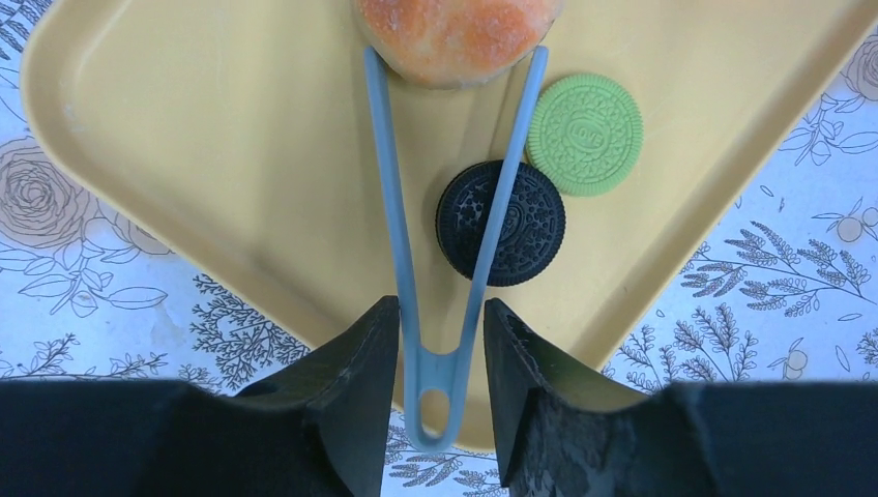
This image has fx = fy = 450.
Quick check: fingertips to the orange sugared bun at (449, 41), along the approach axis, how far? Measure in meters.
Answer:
0.045 m
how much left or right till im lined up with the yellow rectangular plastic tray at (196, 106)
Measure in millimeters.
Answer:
86 mm left
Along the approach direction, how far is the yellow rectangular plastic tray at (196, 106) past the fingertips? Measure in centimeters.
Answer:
5.8 cm
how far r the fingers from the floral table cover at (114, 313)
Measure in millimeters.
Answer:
122 mm
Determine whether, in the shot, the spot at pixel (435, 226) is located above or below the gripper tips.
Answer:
above
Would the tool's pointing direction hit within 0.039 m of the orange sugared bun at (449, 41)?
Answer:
no
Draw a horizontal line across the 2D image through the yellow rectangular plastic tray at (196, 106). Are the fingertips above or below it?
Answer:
below
